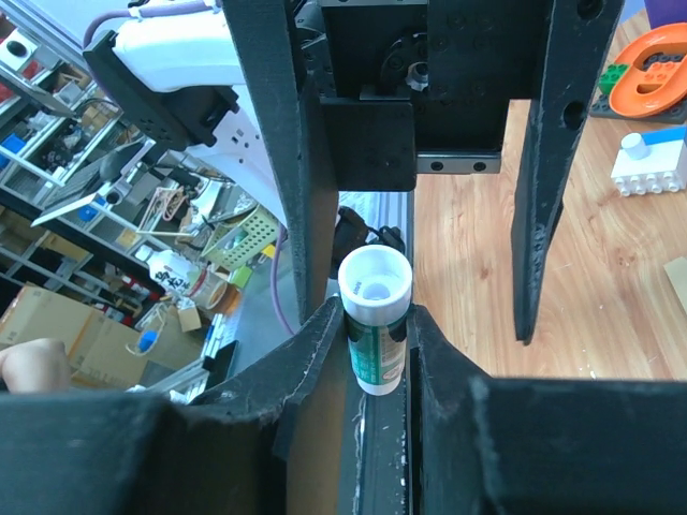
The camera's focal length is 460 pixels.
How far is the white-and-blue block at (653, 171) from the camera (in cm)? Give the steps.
True size ≈ 6.6 cm
Edges: (650, 133), (656, 193)
Apparent size = √((656 − 650)² + (193 − 133)²) = 60 px
Depth = focal length × true size / apparent size = 460 × 6.6 / 60 = 50.6 cm
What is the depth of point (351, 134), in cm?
19.6
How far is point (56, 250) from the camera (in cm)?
424.6
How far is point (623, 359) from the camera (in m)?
0.405
